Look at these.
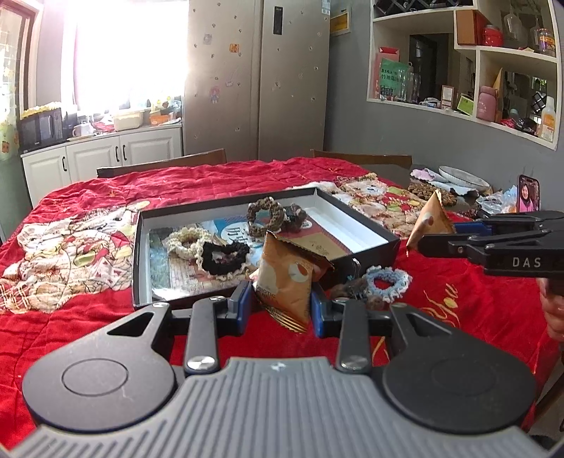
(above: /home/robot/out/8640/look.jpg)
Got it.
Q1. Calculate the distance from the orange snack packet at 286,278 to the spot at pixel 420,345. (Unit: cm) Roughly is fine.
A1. 9 centimeters.

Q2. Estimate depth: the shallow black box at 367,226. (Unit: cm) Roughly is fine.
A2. 38 centimeters.

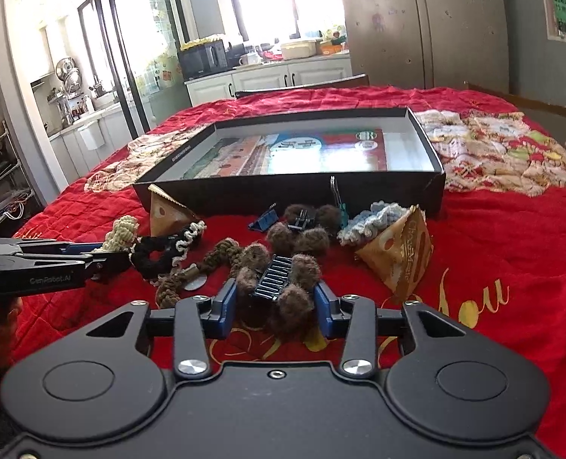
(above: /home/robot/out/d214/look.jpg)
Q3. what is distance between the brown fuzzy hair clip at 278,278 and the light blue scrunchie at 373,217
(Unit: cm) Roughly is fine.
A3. 8 centimeters.

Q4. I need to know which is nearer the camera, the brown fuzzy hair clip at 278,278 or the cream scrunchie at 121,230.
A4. The brown fuzzy hair clip.

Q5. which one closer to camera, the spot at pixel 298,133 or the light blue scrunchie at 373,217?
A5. The light blue scrunchie at 373,217.

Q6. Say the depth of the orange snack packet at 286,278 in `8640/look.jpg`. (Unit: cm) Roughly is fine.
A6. 14 centimeters.

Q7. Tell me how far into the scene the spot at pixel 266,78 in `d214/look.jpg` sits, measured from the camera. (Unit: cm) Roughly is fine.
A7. 180 centimeters.

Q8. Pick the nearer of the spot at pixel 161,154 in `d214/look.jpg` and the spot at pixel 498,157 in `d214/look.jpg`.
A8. The spot at pixel 498,157 in `d214/look.jpg`.

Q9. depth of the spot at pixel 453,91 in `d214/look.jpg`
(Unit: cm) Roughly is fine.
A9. 54 centimeters.

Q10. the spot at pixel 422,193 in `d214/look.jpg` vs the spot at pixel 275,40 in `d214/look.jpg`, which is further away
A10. The spot at pixel 275,40 in `d214/look.jpg`.

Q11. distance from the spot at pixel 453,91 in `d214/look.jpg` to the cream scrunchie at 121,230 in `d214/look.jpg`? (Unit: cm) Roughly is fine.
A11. 74 centimeters.

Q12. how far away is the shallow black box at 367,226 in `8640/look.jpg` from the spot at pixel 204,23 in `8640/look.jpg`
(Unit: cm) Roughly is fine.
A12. 146 centimeters.

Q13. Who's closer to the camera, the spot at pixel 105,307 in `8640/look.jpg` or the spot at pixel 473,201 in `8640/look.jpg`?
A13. The spot at pixel 105,307 in `8640/look.jpg`.

